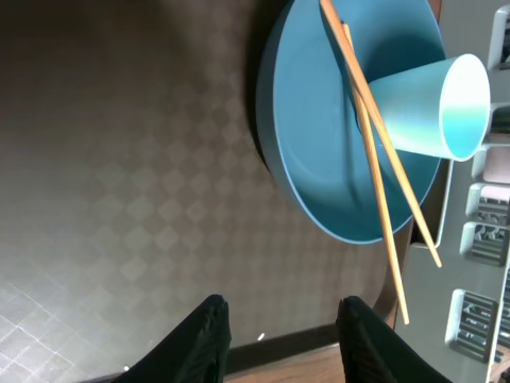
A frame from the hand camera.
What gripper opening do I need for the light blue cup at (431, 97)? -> ~85 millimeters.
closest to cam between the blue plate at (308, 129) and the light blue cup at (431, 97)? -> The light blue cup.
